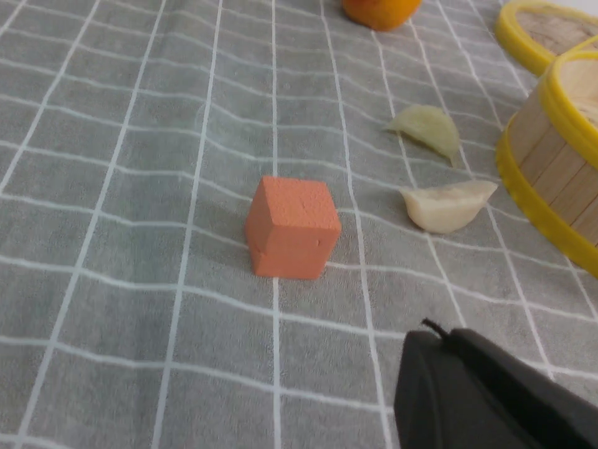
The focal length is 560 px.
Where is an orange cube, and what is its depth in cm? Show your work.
Pixel: (294, 228)
Edges: (287, 277), (298, 179)
Span in the image = √((298 − 287)² + (277 − 179)²) = 99 px
True span ≈ 4.9 cm
Depth = focal length × true span / span in the image = 560 × 4.9 / 99 = 27.7 cm
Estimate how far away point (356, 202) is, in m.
0.337
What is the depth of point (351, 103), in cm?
42.0
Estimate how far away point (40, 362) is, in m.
0.216
